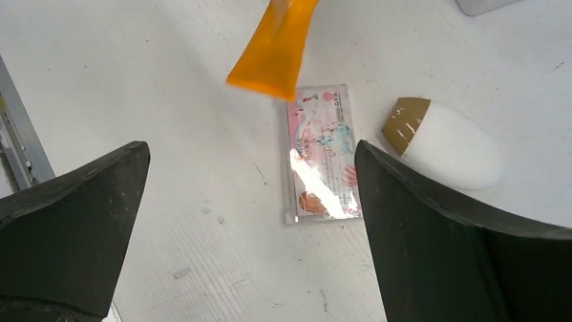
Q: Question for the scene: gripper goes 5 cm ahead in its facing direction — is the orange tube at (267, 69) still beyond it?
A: yes
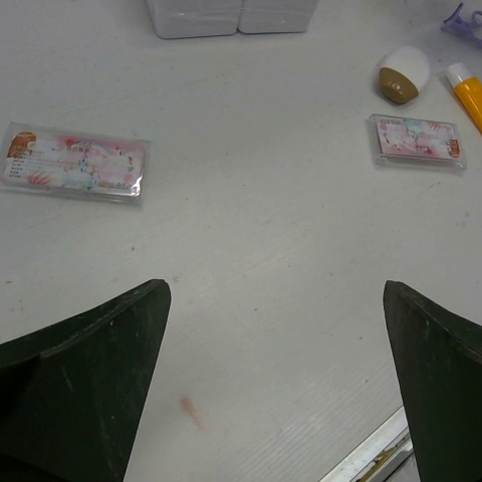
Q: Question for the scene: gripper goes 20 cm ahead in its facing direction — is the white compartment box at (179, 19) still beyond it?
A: yes
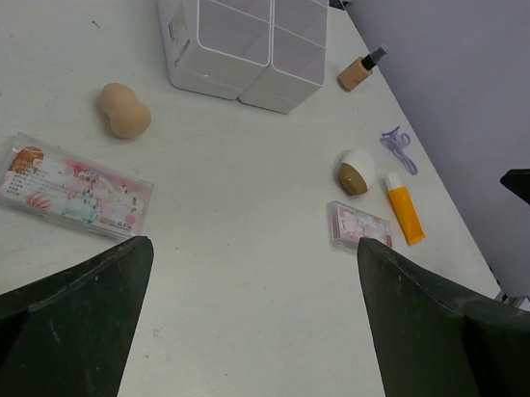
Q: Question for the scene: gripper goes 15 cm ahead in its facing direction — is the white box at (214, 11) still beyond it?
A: yes
